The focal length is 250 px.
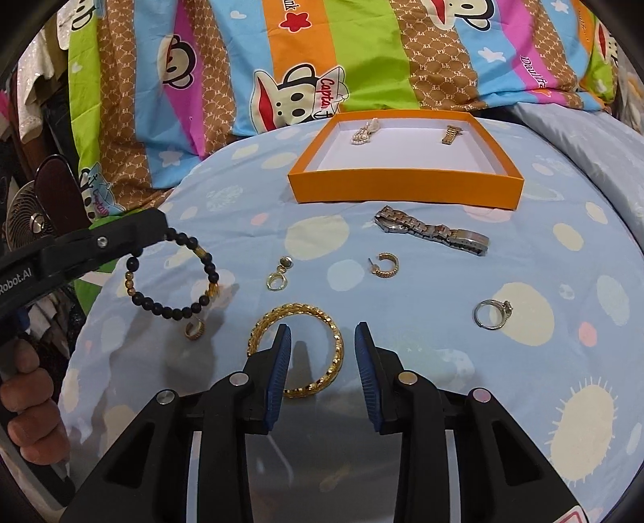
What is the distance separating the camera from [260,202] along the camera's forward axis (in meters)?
0.255

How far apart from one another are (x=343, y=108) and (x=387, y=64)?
138mm

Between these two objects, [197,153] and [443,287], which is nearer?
[443,287]

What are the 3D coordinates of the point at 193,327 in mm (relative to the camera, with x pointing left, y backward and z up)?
(99, -168, -43)

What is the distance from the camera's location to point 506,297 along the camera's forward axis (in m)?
0.123

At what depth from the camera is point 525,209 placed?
6.45 inches

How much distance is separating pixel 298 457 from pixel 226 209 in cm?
25.5

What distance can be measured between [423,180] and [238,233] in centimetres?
17.5

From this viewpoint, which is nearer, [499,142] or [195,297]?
[195,297]

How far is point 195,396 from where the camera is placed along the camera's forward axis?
7.1cm

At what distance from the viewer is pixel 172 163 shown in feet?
1.692

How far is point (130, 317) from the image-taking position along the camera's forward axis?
193mm

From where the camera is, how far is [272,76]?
0.389 meters

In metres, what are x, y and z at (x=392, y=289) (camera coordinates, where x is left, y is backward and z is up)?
(-0.042, -0.151, -0.011)

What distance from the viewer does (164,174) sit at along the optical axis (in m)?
0.506

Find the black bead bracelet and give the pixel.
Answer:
(173, 282)

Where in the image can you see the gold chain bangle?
(334, 346)

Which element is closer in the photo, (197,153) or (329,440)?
(329,440)

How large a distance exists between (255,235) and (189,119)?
0.542 meters

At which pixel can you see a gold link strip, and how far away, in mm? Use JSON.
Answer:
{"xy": [451, 135], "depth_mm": 267}
